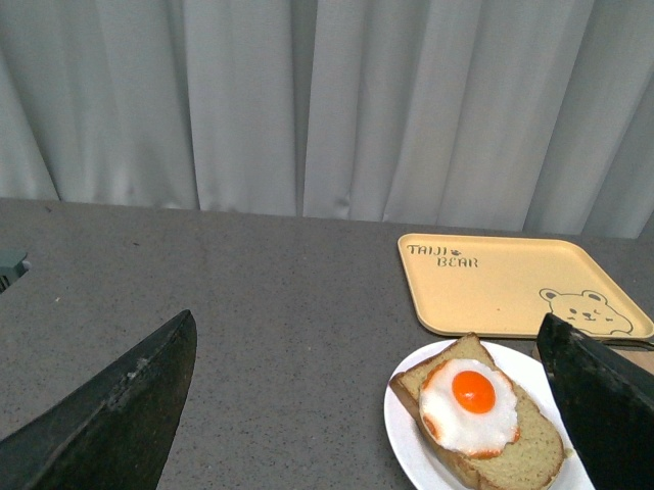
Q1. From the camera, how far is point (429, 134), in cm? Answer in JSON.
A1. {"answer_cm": 63.2}

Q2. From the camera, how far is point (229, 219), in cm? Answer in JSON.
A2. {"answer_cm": 71.4}

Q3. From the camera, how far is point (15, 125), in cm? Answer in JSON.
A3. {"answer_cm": 65.0}

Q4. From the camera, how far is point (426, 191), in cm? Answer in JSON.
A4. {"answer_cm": 69.2}

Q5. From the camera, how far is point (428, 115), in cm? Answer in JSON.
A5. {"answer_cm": 61.5}

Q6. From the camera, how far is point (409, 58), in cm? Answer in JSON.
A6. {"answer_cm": 58.4}

